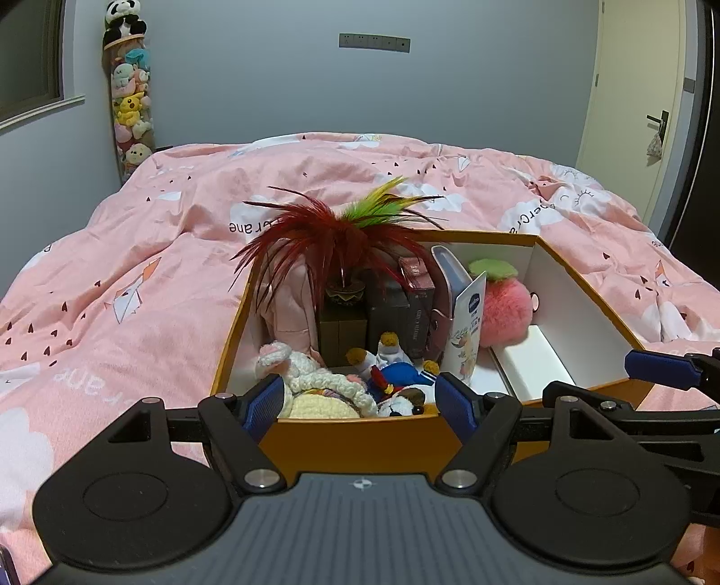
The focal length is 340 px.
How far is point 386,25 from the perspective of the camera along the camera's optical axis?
1506mm

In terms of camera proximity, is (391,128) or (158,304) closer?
(158,304)

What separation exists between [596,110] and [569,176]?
1657 millimetres

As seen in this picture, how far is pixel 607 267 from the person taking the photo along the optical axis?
0.42 meters

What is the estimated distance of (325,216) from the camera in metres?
0.27

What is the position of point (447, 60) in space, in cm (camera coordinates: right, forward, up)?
(54.3, 166.9, 151.1)

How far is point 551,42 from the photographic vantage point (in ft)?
5.06

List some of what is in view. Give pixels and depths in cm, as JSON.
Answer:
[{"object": "pink plush strawberry", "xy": [502, 310], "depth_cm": 30.4}, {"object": "crocheted bunny", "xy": [306, 374], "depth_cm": 22.2}, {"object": "blue-and-white duck doll", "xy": [401, 374], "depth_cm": 26.1}, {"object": "white lotion tube", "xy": [470, 329], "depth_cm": 26.3}, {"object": "white inner block", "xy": [536, 365], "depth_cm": 29.9}, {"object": "pink duvet", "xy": [135, 269], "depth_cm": 42.2}]

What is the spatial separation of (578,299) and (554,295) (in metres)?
0.04

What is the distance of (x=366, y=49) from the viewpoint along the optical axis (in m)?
1.60

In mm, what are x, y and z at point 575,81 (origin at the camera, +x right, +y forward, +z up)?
(1600, 1720, 1640)

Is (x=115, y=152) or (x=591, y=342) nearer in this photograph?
(x=591, y=342)

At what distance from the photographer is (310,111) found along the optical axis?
5.918 ft

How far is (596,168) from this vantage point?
1.94 metres

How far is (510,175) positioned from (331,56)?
143.3 centimetres

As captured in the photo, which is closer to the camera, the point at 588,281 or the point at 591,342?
the point at 591,342

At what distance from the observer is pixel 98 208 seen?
654 mm

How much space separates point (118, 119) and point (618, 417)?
7.503 ft
